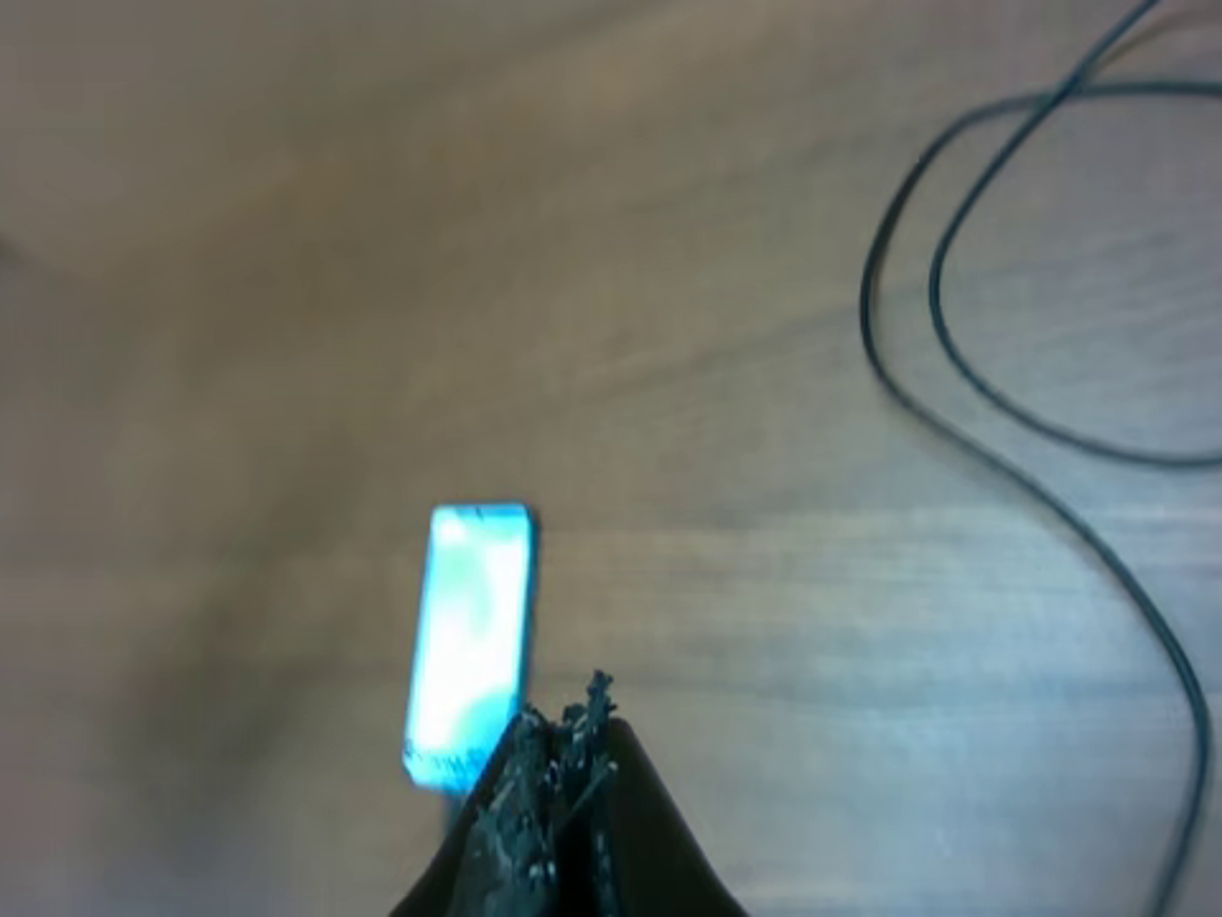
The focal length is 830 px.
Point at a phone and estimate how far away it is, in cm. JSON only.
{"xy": [482, 536], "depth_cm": 49.5}
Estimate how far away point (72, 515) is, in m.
0.745
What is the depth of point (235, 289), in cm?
71.3
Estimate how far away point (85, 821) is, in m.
0.620
